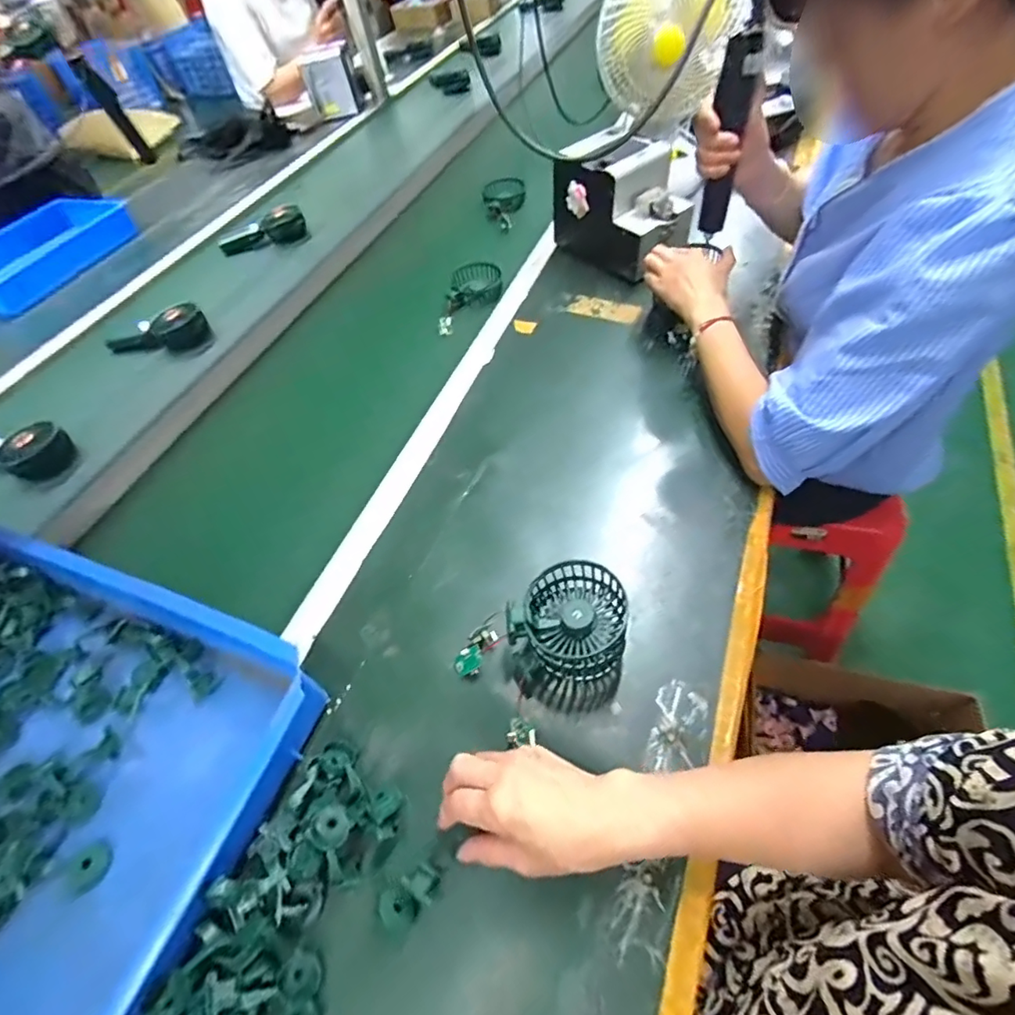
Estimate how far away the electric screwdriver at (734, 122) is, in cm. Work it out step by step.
Opposite edges: (752, 26), (701, 232)
True size across the line of sight ≈ 25.1 cm
Size in pixels = √((752 − 701)² + (232 − 26)²) = 212 px
Focal length ≈ 530 px
Distance = focal length × true size ÷ size in pixels = 530 × 25.1 ÷ 212 = 62.8 cm
